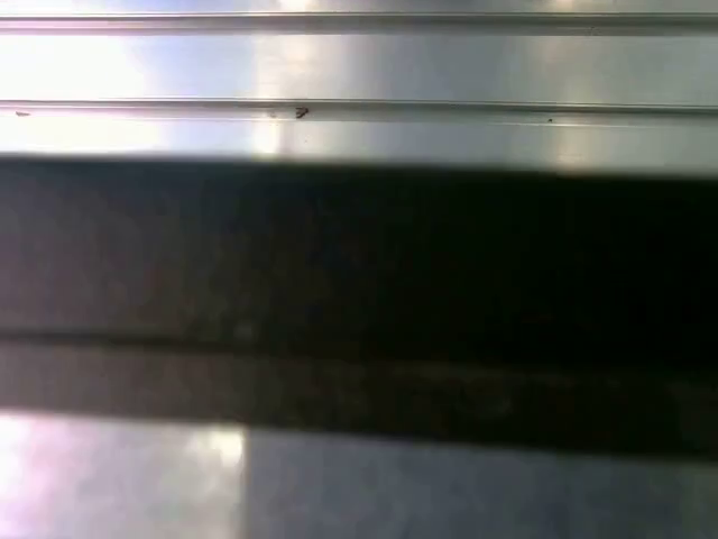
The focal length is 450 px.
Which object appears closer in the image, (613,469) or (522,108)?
(613,469)

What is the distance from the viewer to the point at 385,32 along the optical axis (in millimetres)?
198

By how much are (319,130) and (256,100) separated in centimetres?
3.2

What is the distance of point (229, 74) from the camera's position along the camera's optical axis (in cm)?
20.2

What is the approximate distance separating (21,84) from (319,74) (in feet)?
0.464

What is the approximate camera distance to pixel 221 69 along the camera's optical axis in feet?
0.664

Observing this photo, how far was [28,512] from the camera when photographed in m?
0.181

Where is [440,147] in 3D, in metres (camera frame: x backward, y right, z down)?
(-0.195, 0.037, -0.056)

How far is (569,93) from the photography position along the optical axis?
193mm

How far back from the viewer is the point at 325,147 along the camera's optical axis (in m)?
0.200

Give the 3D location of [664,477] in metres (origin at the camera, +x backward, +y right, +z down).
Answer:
(-0.163, 0.114, 0.075)

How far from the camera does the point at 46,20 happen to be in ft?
0.675

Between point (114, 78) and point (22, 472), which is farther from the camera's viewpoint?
point (114, 78)

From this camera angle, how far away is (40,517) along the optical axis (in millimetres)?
180

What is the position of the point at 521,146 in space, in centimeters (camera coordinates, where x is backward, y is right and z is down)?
(-19.2, 7.1, -5.6)

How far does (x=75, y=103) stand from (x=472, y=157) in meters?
0.185

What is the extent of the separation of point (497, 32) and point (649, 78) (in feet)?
0.223

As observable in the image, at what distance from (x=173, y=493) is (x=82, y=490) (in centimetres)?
3.9

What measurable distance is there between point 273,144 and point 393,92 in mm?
59

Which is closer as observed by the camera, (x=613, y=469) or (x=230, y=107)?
(x=613, y=469)

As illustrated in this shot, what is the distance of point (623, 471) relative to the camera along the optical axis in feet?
0.540
